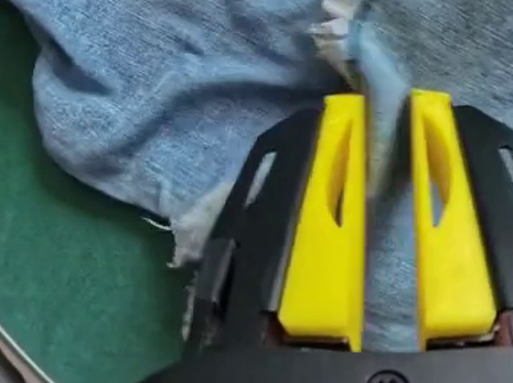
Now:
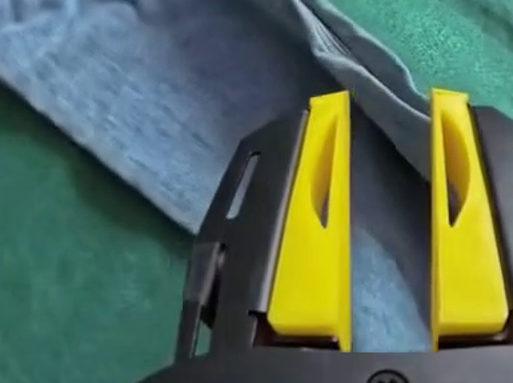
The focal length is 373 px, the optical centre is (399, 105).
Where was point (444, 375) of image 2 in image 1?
on the gripper
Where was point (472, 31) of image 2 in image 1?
out of view
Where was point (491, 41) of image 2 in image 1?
out of view
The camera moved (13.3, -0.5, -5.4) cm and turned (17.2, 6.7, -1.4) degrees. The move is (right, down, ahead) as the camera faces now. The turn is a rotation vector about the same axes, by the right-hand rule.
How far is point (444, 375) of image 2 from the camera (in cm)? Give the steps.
Same point in image 1: it moves with the camera, so can't triangulate
Estimated depth: about 4.6 cm
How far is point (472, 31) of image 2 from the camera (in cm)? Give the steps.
Same point in image 1: out of view, so can't triangulate
Estimated depth: about 38.0 cm
